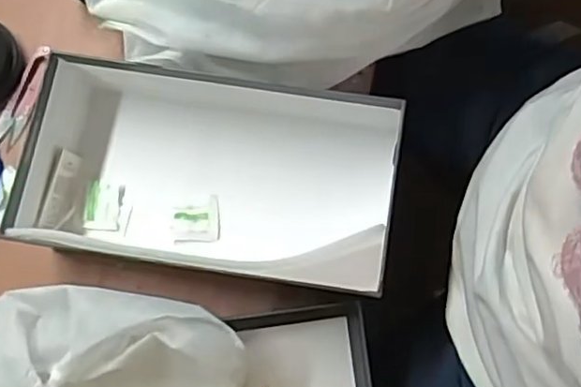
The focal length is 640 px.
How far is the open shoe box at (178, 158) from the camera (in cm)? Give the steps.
Edges: (22, 148), (393, 202)
Real size ≈ 32.6 cm
Apparent size = √((393 − 22)² + (202 − 148)²) = 375 px
Depth = focal length × real size / apparent size = 640 × 32.6 / 375 = 55.6 cm
